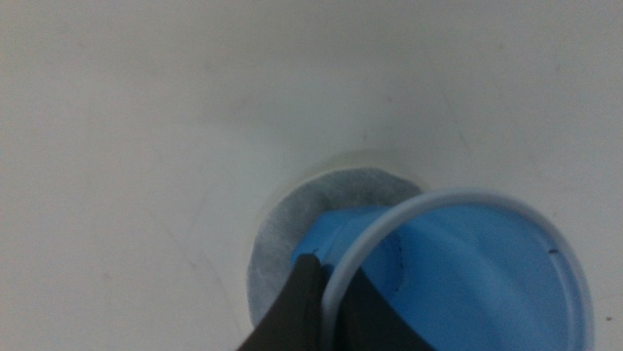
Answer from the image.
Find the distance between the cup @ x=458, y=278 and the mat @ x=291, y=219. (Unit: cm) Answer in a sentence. They're about 7 cm apart.
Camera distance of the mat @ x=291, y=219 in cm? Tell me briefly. Maybe 18 cm.
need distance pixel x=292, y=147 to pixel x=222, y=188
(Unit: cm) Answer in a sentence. I'd say 3 cm.
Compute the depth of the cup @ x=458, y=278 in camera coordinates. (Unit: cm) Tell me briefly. Close to 17 cm.
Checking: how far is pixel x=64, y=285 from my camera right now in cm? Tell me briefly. Close to 16 cm.
